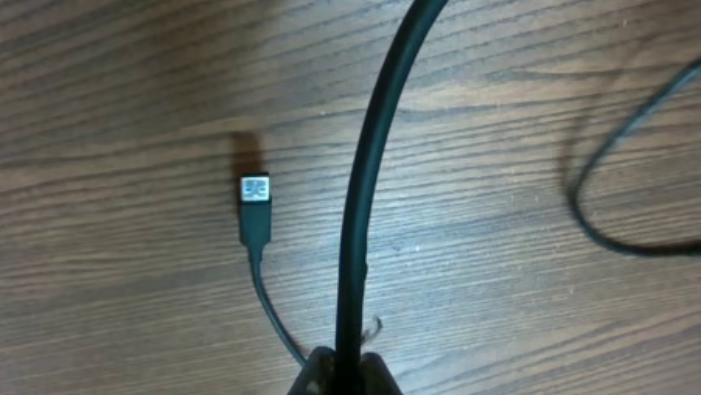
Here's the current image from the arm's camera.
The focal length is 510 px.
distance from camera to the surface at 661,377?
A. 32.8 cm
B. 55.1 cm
A.
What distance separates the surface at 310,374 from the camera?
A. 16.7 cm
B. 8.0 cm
B.
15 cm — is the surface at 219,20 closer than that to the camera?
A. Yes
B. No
B.
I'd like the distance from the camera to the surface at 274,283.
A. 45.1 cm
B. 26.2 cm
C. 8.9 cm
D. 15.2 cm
B.
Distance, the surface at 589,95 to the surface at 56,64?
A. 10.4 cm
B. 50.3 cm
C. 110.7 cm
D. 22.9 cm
D.
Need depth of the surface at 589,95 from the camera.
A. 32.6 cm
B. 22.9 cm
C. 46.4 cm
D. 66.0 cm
B.
